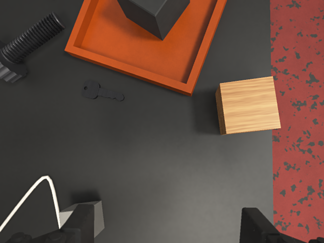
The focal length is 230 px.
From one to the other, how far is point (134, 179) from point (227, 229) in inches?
4.04

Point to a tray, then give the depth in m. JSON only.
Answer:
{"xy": [144, 47], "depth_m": 0.245}

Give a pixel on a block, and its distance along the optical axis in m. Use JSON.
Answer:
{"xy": [247, 106], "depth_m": 0.187}

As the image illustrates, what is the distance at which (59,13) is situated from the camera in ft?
0.872

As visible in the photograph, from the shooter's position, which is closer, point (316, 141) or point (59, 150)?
point (316, 141)

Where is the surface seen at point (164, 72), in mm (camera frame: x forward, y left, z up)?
(240, -2, 51)

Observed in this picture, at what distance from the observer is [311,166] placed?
0.715 ft

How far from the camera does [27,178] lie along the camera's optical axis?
25.4 centimetres

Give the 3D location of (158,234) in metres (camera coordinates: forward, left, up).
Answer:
(0.229, 0.003, -0.113)

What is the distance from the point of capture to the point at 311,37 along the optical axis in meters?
0.228

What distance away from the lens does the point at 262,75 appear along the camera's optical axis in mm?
229

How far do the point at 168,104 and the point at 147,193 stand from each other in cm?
9.4

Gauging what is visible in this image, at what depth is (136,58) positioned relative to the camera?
9.65 inches

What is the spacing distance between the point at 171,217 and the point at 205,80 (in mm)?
142

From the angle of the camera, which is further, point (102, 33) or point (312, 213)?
point (102, 33)

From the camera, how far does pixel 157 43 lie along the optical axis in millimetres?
243

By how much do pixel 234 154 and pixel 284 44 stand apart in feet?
0.401

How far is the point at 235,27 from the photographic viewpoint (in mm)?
236
